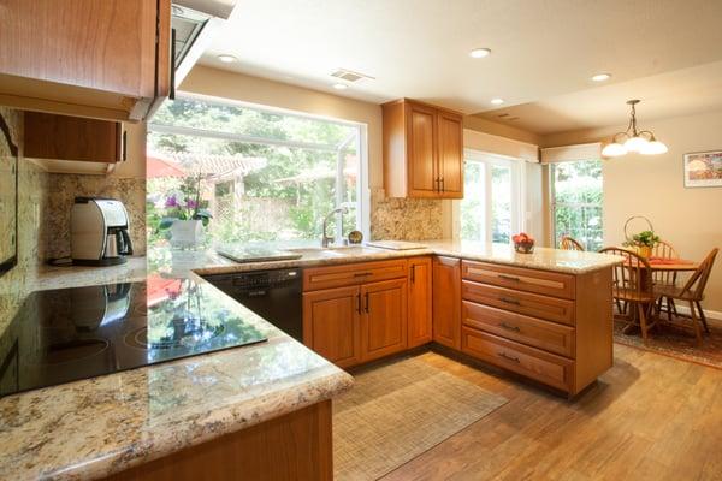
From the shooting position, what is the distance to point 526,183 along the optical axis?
5.16 m

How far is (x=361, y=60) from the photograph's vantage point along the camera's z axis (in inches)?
100

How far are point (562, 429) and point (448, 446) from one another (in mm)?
665

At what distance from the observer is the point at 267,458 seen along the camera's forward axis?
663 mm

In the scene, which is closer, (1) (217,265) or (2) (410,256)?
(1) (217,265)

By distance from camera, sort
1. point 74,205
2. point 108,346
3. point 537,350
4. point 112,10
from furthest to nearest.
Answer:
point 537,350 → point 74,205 → point 108,346 → point 112,10

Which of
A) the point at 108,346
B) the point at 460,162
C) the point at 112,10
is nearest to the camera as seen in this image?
the point at 112,10

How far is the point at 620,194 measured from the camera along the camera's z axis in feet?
15.9

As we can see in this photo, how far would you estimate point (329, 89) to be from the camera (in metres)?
3.14

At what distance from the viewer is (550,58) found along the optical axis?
8.22ft

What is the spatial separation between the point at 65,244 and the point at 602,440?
3.15 m

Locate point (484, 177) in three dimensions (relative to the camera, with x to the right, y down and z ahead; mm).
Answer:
(1553, -795, 4699)

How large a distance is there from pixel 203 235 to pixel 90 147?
1.05 meters

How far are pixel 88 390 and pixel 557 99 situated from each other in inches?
171

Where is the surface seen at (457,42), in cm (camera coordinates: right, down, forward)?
(59, -121, 228)

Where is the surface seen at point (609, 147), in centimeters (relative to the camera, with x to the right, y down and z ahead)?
(243, -91, 366)

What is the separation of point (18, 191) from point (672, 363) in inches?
164

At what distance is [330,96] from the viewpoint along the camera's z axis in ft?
10.7

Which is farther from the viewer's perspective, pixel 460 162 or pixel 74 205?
pixel 460 162

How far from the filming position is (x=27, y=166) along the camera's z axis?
1591mm

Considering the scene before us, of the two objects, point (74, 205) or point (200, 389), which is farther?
point (74, 205)

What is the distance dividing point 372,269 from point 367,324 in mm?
403

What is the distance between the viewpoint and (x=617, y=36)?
219 centimetres
